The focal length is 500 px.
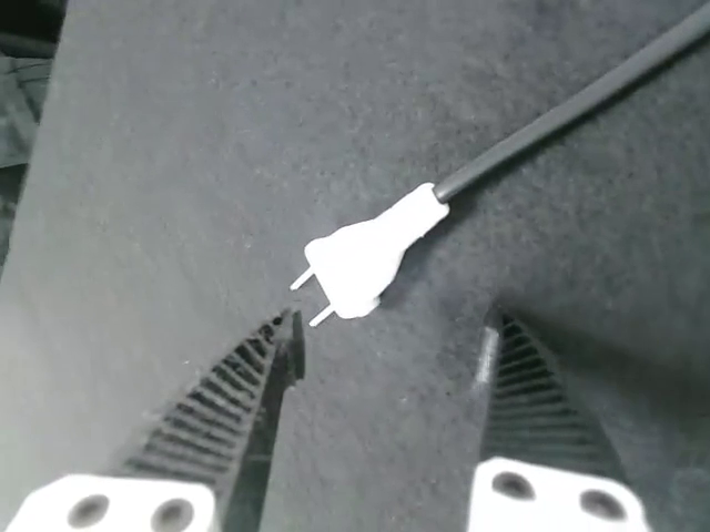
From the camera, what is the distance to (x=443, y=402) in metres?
0.136

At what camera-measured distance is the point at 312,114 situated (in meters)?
0.155

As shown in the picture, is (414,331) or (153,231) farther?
(153,231)

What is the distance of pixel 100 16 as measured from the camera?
24.3 cm

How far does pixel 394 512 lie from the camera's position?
153 mm

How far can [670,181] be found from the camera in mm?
94

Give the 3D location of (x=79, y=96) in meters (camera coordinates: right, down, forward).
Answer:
(-0.145, -0.088, 0.273)

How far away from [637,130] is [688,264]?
1.06 inches

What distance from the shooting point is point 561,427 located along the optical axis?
0.287 ft

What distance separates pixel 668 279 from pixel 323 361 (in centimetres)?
10.3

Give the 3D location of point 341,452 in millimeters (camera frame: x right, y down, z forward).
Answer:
(-3, 64, 167)

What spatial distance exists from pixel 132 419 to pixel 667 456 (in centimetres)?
26.6

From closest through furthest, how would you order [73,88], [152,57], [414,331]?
[414,331]
[152,57]
[73,88]

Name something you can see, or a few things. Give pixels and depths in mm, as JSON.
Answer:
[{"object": "two-prong plug", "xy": [362, 261], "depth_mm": 131}]

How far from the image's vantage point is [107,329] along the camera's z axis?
0.956 feet

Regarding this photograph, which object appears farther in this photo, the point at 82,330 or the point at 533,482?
the point at 82,330

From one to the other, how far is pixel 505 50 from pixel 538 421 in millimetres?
78

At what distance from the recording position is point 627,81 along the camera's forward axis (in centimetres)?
9.6
